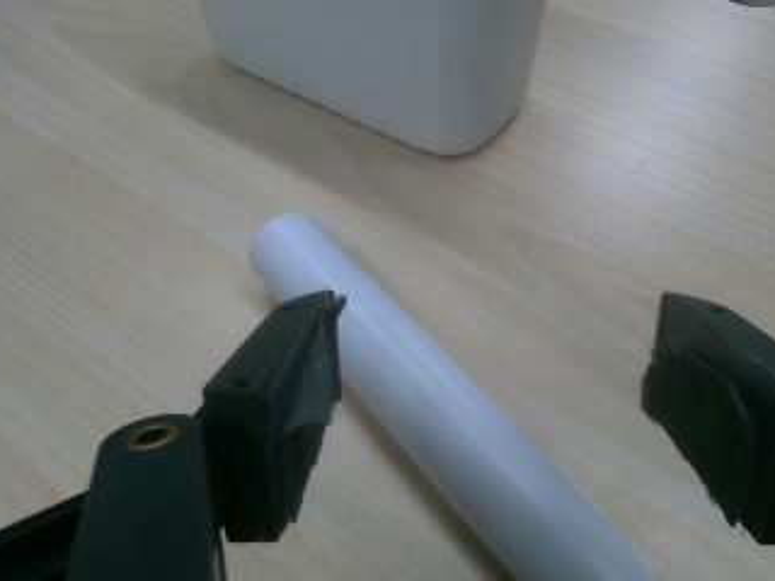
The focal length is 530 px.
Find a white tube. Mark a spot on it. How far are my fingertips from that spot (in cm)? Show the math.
Where the fingertips would meet: pixel (488, 320), depth ≈ 11.2 cm
White tube: pixel (509, 492), depth ≈ 12.0 cm
Ahead = object depth - fingertip depth = 12.0 - 11.2 = 0.8 cm
Right of the fingertips ≈ 0.6 cm
Down from the fingertips ≈ 4.0 cm
Total distance = √(ahead² + right² + down²) = √(0.8² + 0.6² + 4.0²) = 4.1 cm
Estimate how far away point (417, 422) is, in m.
0.131
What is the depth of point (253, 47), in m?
0.220
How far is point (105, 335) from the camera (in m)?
0.161
